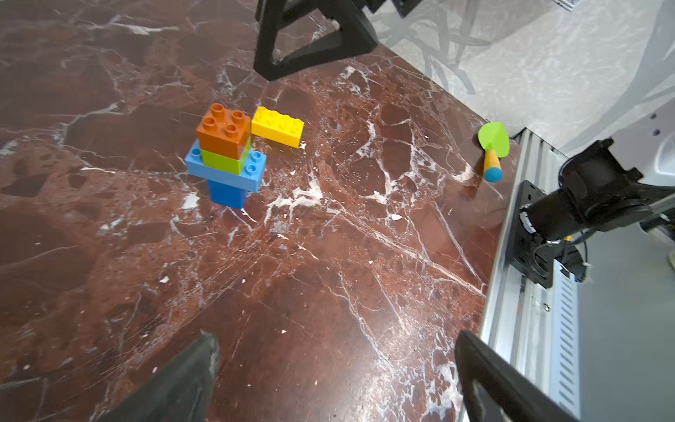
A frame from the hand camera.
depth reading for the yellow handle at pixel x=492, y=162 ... 40.9 cm
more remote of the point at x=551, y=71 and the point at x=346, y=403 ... The point at x=551, y=71
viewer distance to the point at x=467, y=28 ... 54.7 cm
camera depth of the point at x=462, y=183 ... 40.6 cm
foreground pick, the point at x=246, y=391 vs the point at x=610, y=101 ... The point at x=246, y=391
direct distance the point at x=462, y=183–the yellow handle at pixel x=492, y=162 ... 6.2 cm
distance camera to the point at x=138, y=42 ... 33.7 cm
